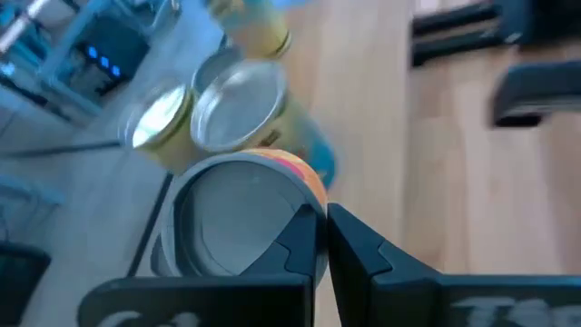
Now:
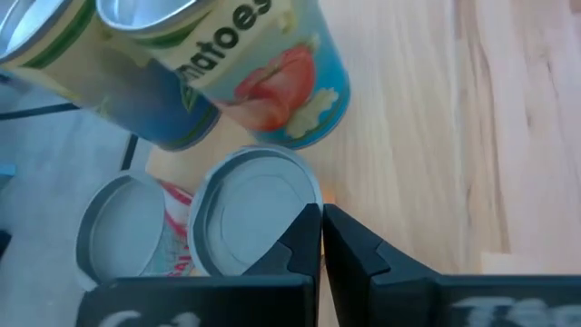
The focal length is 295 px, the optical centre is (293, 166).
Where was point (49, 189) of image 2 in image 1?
[89, 219]
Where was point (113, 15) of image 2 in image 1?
[202, 134]
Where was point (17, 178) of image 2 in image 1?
[64, 207]
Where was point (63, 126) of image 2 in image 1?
[109, 163]
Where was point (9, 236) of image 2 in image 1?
[49, 259]
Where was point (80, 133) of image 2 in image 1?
[123, 170]
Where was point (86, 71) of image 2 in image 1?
[177, 153]
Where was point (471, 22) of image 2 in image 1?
[450, 108]
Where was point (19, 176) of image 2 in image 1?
[66, 206]
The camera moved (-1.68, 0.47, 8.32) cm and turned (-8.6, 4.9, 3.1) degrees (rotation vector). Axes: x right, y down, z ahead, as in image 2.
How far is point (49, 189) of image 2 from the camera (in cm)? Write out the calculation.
Match in image 1: (89, 219)
Lens distortion: small
Corrected for the turn = (89, 219) rotated by (8.6, -4.9, -3.1) degrees = (56, 188)
Disparity in x = 56 − 49 = 7 px, too small to triangulate
Depth by eye ≈ 192.9 cm
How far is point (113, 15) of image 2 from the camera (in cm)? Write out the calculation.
Match in image 1: (202, 134)
Lens distortion: small
Corrected for the turn = (202, 134) rotated by (8.6, -4.9, -3.1) degrees = (168, 92)
Disparity in y = 92 − 15 = 77 px
Pixels from centre = 92 − 166 = -74 px
Depth = (focal length × move down − pixels from centre × move ahead) ÷ disparity = (295 × 0.47 − (-74) × 8.32) ÷ 77 = (138.65 − (-615.68)) ÷ 77 = 754.33 ÷ 77 = 9.8 cm
